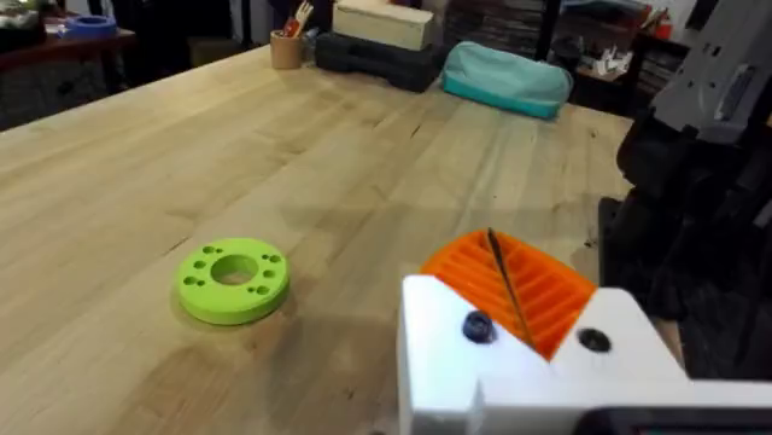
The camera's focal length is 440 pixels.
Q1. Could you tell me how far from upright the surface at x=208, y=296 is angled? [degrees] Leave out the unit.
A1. 85

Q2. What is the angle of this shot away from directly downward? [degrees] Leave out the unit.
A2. 55

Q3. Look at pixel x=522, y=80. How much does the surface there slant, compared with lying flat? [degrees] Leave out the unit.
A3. 49

